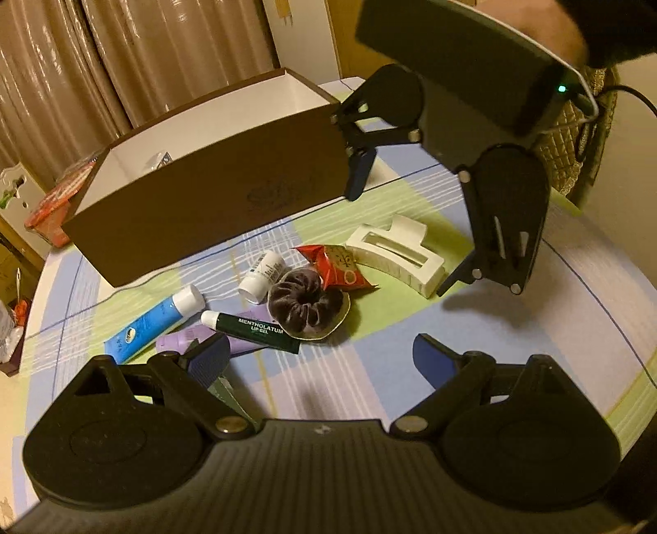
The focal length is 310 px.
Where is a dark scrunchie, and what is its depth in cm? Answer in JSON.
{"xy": [299, 304], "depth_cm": 22.6}
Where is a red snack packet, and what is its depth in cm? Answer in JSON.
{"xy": [334, 262], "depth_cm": 24.9}
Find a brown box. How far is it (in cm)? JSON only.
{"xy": [256, 150], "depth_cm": 28.1}
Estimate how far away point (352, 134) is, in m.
0.20
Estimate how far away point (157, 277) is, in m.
0.33
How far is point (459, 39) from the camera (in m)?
0.07
